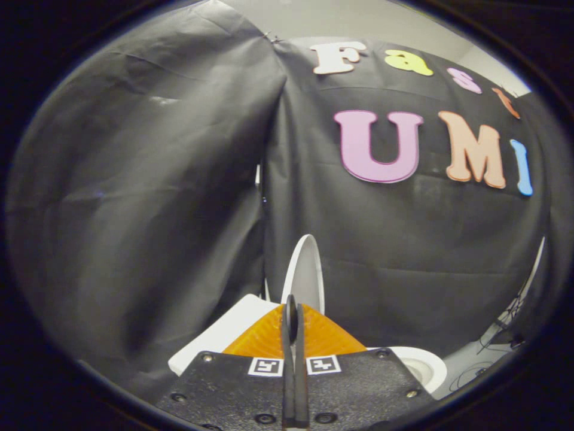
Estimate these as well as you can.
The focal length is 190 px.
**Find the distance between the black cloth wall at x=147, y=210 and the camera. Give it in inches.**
It's about 11.2 inches away.

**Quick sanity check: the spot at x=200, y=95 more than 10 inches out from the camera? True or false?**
true

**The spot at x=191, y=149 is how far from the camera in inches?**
The camera is 13.9 inches from the spot at x=191, y=149.

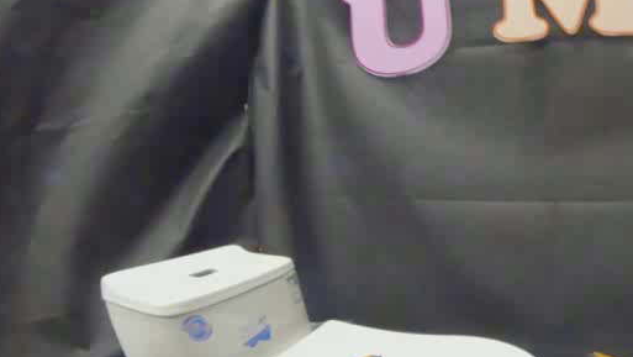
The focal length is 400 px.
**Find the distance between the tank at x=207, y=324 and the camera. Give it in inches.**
It's about 19.2 inches away.

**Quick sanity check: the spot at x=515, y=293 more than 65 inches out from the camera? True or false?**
false

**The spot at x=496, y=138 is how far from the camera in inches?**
The camera is 27.4 inches from the spot at x=496, y=138.

